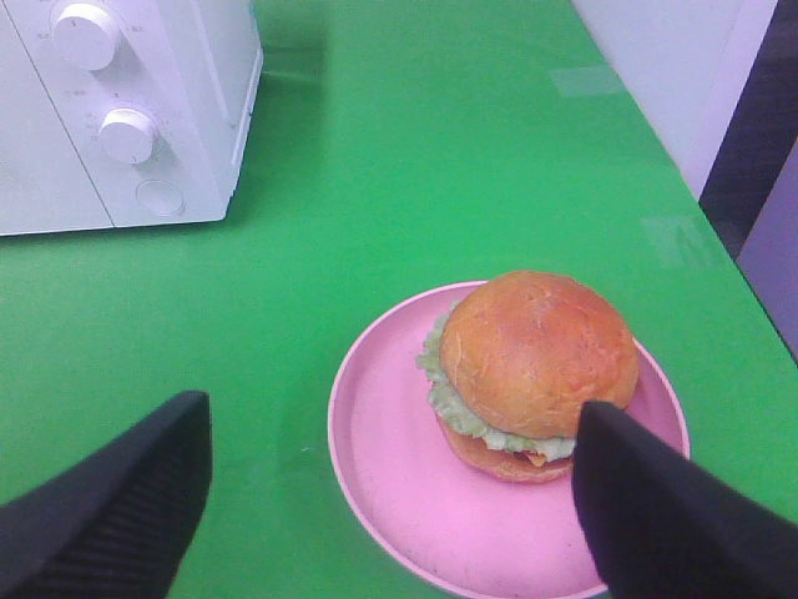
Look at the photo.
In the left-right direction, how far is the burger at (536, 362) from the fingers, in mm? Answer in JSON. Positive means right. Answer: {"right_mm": 65}
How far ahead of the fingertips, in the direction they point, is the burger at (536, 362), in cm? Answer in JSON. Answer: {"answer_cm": 17.2}
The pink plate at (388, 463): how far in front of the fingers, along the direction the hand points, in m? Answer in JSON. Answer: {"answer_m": 0.218}
